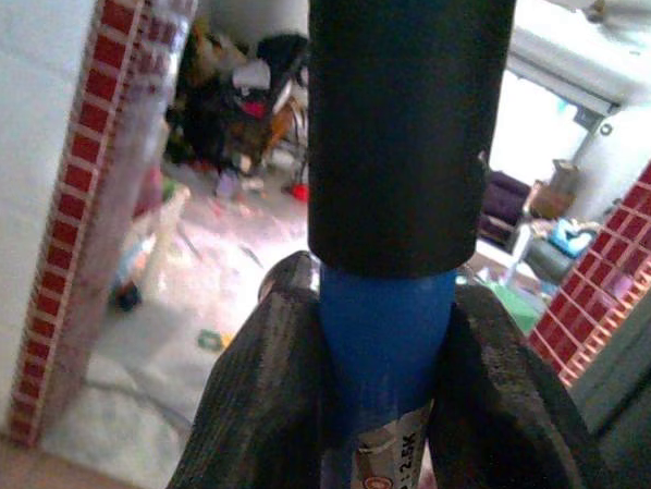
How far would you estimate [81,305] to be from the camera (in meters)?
0.76

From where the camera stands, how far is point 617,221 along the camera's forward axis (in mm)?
790

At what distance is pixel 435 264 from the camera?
0.06 metres

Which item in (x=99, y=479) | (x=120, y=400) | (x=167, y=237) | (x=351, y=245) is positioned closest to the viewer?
(x=351, y=245)

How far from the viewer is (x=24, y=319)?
0.73 meters

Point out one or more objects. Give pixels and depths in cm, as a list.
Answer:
- blue broom handle [384,316]: 6.3 cm

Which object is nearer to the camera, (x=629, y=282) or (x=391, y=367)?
(x=391, y=367)

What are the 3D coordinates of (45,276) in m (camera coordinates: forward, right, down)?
(0.698, -0.445, 0.050)

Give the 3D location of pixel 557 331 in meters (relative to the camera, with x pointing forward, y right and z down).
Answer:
(0.818, 0.431, 0.162)

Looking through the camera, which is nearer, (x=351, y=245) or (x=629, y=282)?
(x=351, y=245)

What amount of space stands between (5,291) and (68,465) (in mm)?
361

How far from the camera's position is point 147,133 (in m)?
0.72

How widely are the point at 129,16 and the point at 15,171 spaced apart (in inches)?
11.37

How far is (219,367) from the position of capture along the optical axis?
0.06 meters

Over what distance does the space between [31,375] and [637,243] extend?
105.6 cm

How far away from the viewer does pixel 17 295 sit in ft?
2.37

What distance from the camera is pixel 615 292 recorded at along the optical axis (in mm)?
731
